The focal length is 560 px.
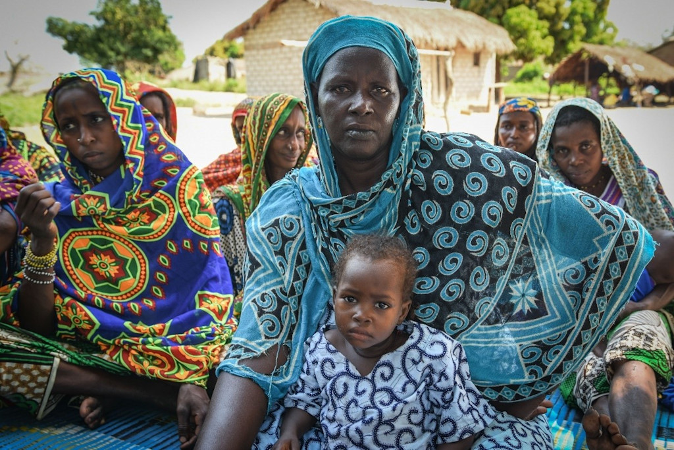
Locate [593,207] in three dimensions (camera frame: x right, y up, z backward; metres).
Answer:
(0.87, 0.06, -1.92)

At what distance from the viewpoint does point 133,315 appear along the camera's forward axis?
3.03m

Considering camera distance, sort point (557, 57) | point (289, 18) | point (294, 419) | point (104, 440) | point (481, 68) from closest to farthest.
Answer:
1. point (294, 419)
2. point (104, 440)
3. point (289, 18)
4. point (481, 68)
5. point (557, 57)

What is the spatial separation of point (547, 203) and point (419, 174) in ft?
1.47

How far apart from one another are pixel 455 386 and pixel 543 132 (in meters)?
2.36

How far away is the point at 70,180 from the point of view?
124 inches

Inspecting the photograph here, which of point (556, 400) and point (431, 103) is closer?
point (556, 400)

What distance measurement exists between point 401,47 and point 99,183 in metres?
1.92

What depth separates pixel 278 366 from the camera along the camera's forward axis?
195cm

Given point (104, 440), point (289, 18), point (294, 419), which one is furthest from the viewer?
point (289, 18)

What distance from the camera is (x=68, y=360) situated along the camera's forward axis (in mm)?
2889

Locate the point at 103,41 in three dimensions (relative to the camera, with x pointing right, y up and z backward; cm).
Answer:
(-792, 623, -1912)

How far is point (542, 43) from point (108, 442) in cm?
2501

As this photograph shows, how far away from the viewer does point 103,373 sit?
2953mm

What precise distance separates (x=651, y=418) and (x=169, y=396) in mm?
2268

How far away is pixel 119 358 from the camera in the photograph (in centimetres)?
292

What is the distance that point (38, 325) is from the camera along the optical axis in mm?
2967

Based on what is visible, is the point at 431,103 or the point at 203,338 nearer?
the point at 203,338

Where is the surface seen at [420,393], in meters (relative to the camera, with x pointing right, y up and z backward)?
(0.26, -0.52, -1.74)

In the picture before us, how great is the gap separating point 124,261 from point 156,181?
47 cm

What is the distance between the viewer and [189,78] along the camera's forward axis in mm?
23484

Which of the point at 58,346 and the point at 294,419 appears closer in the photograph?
the point at 294,419

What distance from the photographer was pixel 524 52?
24000mm
